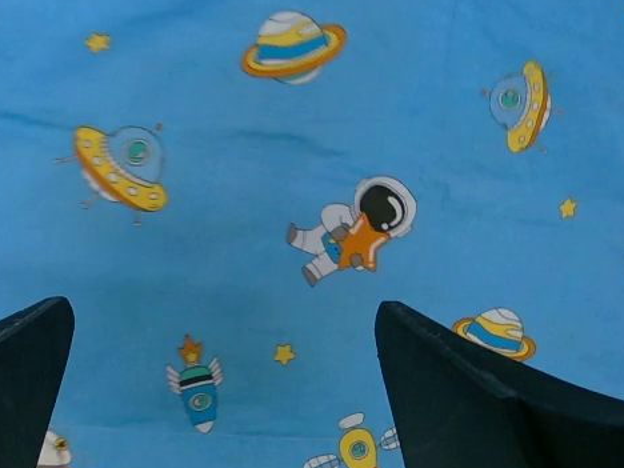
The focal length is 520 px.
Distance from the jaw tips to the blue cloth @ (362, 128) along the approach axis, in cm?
15.8

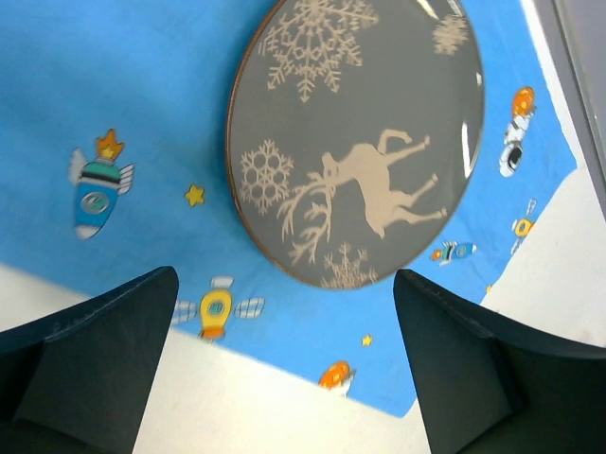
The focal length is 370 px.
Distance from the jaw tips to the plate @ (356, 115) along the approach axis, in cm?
13.6

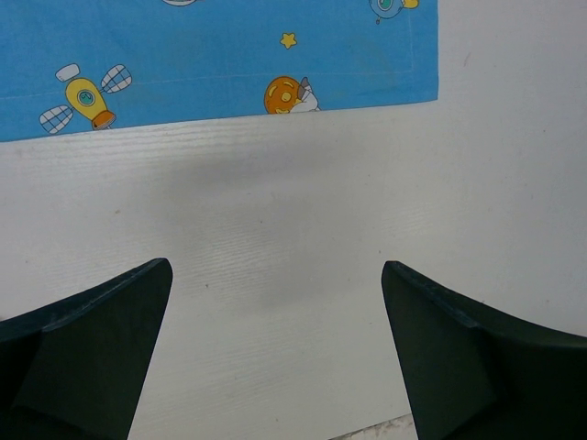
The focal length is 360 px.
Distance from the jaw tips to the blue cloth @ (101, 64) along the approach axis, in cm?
16.5

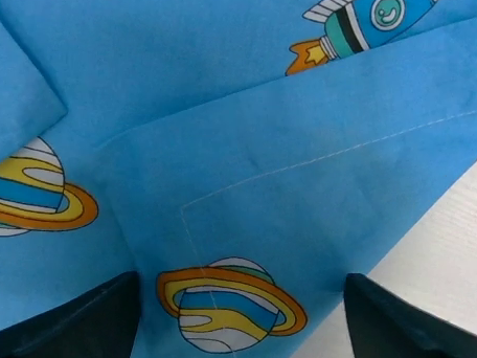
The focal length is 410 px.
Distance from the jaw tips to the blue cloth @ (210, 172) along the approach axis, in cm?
2.2

